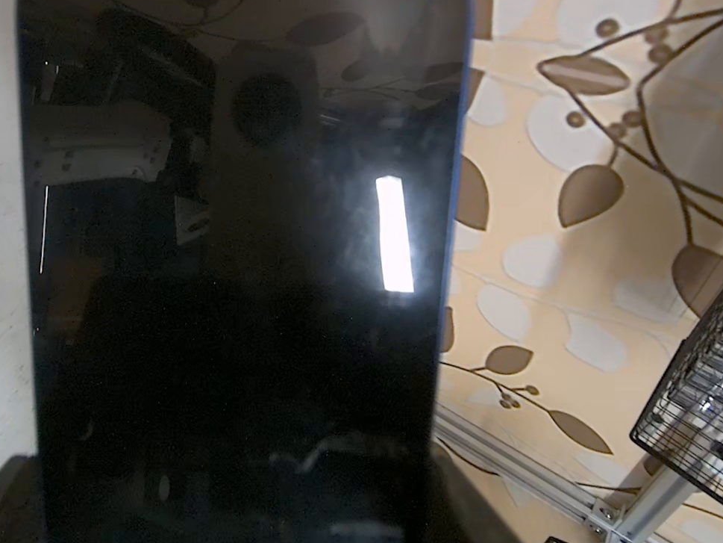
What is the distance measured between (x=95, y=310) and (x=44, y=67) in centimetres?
3.8

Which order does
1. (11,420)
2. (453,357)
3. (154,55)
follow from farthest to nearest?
(453,357) > (11,420) > (154,55)

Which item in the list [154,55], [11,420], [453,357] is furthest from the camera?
[453,357]

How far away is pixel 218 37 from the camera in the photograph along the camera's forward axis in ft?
0.23

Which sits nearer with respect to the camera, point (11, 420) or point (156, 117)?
point (156, 117)

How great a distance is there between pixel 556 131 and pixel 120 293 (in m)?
0.57

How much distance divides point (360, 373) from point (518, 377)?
784 mm

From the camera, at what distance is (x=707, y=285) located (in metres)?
0.62

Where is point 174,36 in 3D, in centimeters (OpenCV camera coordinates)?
(-2.8, -3.3, 6.8)

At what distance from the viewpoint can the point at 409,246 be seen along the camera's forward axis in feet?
0.29

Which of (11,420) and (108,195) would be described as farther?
(11,420)

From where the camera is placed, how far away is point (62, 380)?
81 mm

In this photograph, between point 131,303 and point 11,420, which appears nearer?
point 131,303

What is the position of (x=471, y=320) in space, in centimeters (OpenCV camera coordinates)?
(14.7, 6.0, 81.0)

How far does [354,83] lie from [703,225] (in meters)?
0.59

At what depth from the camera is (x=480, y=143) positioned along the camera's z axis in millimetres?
627

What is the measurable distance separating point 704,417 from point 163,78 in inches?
21.16

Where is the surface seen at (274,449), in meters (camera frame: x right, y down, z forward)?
(-0.016, 0.030, 0.093)

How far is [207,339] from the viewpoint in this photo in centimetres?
8.5

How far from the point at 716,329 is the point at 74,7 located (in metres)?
0.52

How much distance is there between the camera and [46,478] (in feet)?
0.28

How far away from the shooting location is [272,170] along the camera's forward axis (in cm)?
7.9

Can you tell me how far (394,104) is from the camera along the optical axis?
3.13 inches
